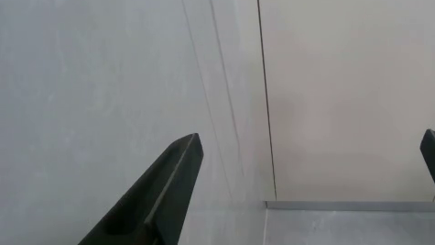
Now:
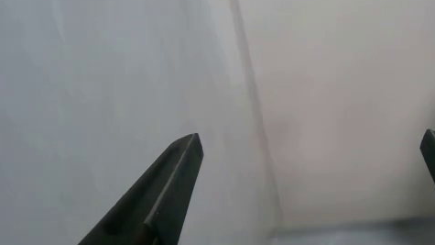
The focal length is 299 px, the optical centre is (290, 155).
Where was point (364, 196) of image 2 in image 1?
[365, 176]
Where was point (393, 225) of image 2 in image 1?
[389, 208]
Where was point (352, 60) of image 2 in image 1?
[370, 27]
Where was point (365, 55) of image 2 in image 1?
[385, 24]
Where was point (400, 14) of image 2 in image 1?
out of view
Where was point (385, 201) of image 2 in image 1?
[385, 183]
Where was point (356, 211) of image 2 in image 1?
[355, 190]
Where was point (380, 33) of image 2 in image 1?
[404, 0]
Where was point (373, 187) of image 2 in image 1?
[374, 167]
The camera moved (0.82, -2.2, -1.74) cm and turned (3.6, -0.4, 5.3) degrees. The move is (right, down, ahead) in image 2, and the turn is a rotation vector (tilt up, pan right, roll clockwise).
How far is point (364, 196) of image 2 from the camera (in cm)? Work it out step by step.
In image 1: (365, 176)
Lens distortion: small
Corrected for the turn = (365, 176) rotated by (-3.6, 0.4, -5.3) degrees = (370, 188)
Disparity in y = 188 − 196 = -8 px, too small to triangulate
Depth by eye ≈ 70.5 cm
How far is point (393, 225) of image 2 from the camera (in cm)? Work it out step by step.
In image 1: (389, 208)
Lens distortion: small
Corrected for the turn = (389, 208) rotated by (-3.6, 0.4, -5.3) degrees = (398, 218)
Disparity in y = 218 − 225 = -7 px, too small to triangulate
Depth by eye ≈ 85.9 cm
